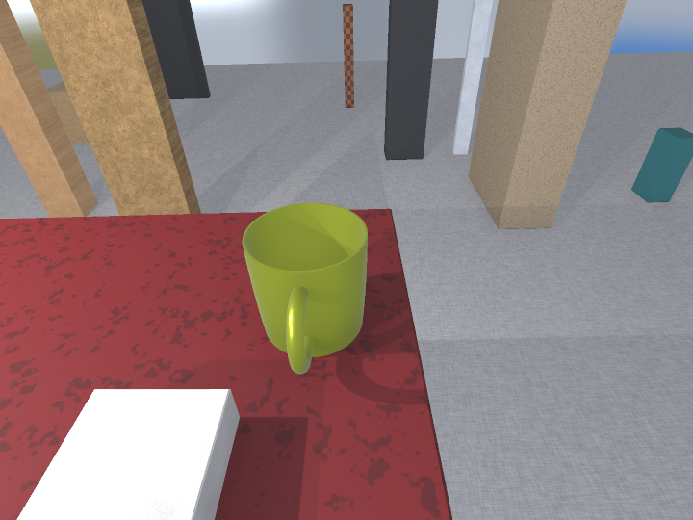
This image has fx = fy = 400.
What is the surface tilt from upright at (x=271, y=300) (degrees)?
Around 2 deg
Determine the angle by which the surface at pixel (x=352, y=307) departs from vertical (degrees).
Around 3 deg
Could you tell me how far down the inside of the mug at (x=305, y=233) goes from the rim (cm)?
Around 7.7 cm
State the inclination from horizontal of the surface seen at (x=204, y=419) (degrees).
Around 0 deg
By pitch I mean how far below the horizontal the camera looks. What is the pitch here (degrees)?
Around 37 deg
